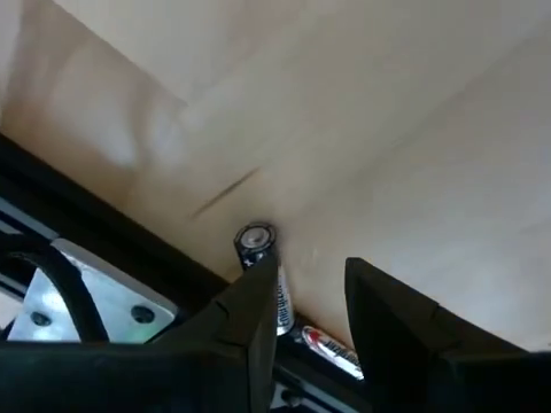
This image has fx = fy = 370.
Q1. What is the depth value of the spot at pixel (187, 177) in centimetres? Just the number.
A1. 12.5

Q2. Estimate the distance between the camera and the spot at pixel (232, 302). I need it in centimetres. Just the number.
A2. 7.5

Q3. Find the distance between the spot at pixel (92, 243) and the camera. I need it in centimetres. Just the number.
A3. 13.4

